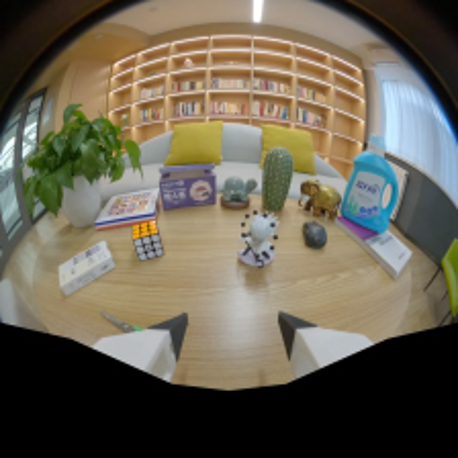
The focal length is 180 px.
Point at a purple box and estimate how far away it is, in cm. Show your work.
Pixel: (187, 189)
Edge pixels: (188, 166), (188, 205)
Span in the image = 205 - 166 = 39 px
Real span ~ 11.3 cm
Depth = focal length * real span / span in the image = 180 * 11.3 / 39 = 52.2 cm
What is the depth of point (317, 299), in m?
0.252
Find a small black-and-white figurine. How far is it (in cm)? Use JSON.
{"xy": [258, 238], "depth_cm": 27.8}
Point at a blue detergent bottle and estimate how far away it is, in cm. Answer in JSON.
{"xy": [371, 189], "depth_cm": 35.3}
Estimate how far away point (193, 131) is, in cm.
114.5
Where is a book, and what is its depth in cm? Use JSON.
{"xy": [127, 207], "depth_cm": 46.1}
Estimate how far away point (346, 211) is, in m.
0.443
